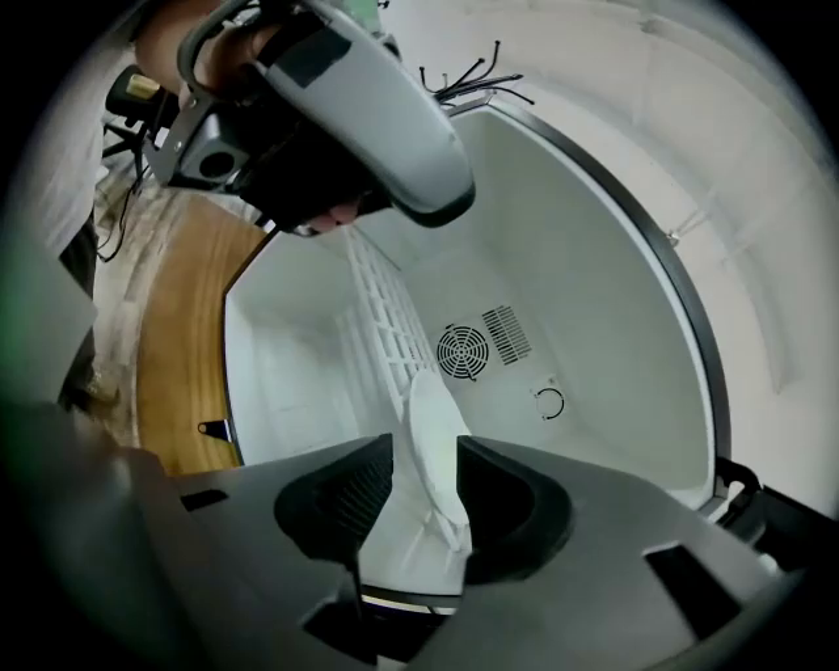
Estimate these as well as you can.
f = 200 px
Measured across, the round fan grille near 463,350 comes to 3.3in.
